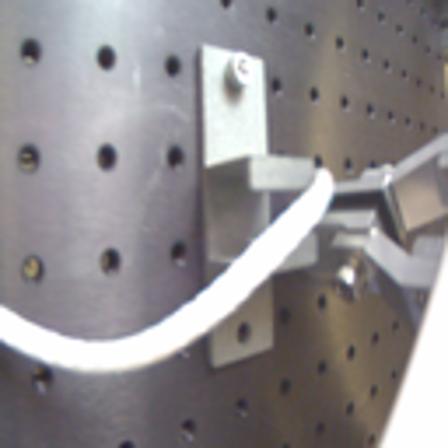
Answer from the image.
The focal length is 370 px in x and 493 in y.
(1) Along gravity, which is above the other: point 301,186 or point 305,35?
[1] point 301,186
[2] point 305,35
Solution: 1
